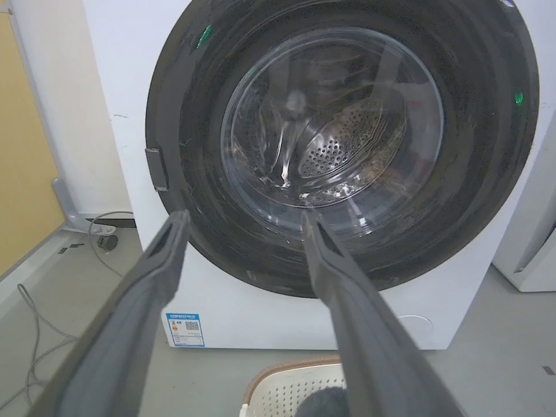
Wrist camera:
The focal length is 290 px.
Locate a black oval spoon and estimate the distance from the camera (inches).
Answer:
I can't spot any black oval spoon.
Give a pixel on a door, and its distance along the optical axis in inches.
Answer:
(486,144), 14.6 in
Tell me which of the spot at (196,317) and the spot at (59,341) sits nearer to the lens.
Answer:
the spot at (196,317)
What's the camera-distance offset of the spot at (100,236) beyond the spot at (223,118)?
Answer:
23.6 in more distance.
